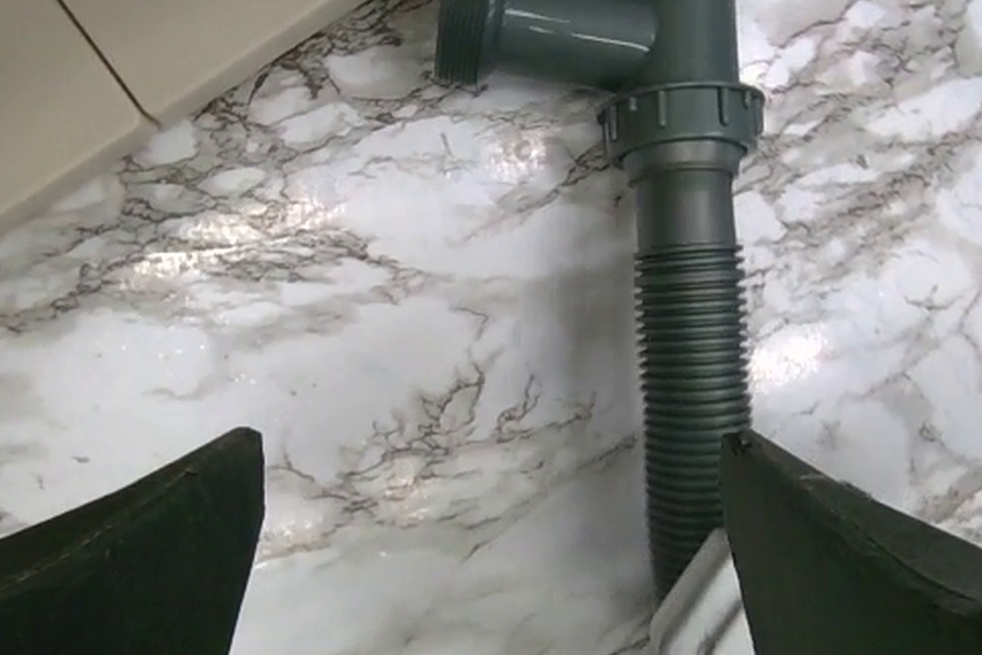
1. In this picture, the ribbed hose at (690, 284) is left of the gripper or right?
The answer is right.
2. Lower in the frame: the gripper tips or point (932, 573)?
Point (932, 573) is lower in the frame.
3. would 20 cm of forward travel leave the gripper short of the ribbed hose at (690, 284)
no
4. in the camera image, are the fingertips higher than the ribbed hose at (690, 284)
No.
